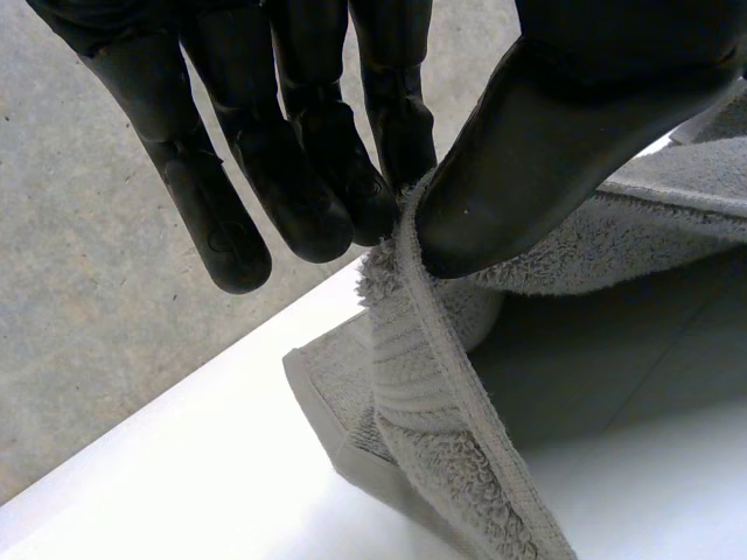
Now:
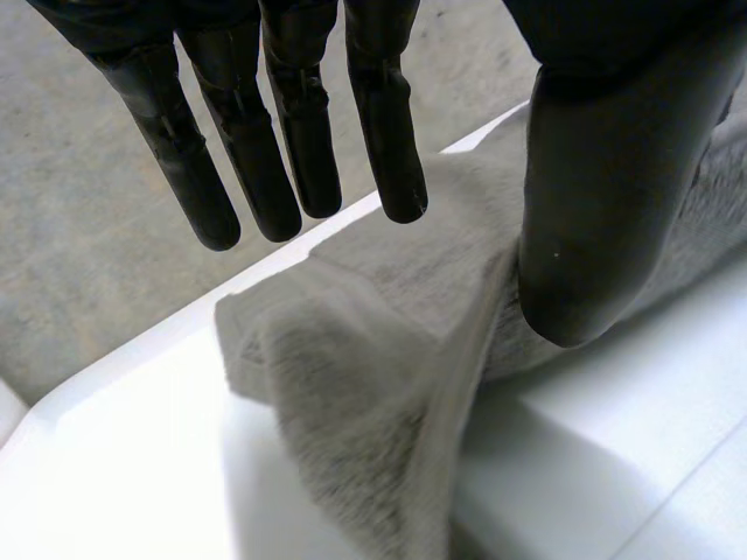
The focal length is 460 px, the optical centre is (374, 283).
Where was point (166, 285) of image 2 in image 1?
[90, 411]
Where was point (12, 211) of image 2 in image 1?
out of view
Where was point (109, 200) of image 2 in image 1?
[30, 337]
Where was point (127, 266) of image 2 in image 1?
[49, 398]
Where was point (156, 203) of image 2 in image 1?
[79, 335]
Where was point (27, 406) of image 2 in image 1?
out of view
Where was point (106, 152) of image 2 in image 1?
[28, 292]
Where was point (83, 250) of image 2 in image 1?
[2, 387]
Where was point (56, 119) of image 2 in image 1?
out of view
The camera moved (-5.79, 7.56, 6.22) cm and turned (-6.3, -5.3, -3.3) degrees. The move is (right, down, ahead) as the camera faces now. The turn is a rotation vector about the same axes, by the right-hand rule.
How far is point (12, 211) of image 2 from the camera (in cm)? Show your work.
Match in image 1: out of view, so can't triangulate
Depth ≈ 48.5 cm
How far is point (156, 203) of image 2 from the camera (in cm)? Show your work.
Match in image 1: (79, 335)
Lens distortion: small
Without the rotation = (79, 335) rotated by (6.3, 5.3, 3.3) degrees = (136, 268)
Disparity in y = 268 - 203 = 65 px
Pixels from centre = 268 - 283 = -15 px
Depth = (focal length × move down - pixels from centre × move ahead) / disparity = (460 × 7.56 - (-15) × 6.22) / 65 = (3477.6 - (-93.3)) / 65 = 3570.9 / 65 = 54.9 cm
